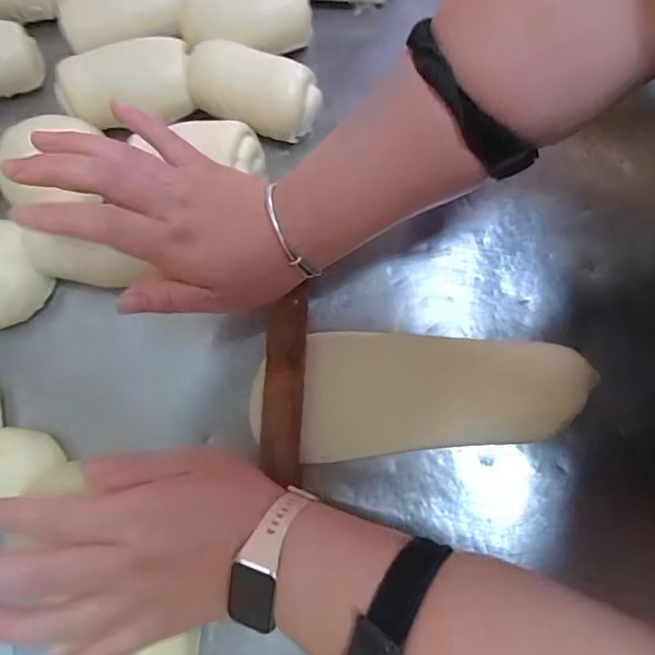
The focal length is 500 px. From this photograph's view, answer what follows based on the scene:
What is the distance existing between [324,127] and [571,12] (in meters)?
0.214

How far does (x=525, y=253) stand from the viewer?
36.3 cm

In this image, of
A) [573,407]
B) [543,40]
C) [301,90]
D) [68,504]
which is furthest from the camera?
[301,90]

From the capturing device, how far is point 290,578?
24.3 centimetres

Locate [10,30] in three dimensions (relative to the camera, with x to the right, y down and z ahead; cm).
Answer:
(-24.1, -22.6, 39.0)

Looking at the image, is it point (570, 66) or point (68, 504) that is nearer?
point (570, 66)

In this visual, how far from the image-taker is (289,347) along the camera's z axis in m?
0.328

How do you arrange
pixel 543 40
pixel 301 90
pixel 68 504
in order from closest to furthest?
pixel 543 40
pixel 68 504
pixel 301 90

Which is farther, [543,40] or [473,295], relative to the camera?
[473,295]

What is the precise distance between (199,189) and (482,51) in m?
0.160

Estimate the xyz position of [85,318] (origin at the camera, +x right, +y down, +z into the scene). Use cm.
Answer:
(-17.6, -0.6, 37.4)

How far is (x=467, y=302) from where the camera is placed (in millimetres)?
362

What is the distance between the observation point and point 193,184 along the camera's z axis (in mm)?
282

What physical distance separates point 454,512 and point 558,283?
0.177m

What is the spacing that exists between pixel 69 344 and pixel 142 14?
0.853 feet

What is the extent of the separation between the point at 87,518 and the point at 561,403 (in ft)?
0.904

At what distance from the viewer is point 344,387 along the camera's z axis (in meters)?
0.341

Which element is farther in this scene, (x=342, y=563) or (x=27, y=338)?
(x=27, y=338)

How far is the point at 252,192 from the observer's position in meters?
0.295

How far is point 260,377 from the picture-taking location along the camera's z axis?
34.1 centimetres

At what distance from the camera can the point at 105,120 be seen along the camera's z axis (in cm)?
38.6

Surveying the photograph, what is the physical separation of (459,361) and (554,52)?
0.189m

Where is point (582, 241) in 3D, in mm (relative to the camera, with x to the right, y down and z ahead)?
(189, -63, 363)
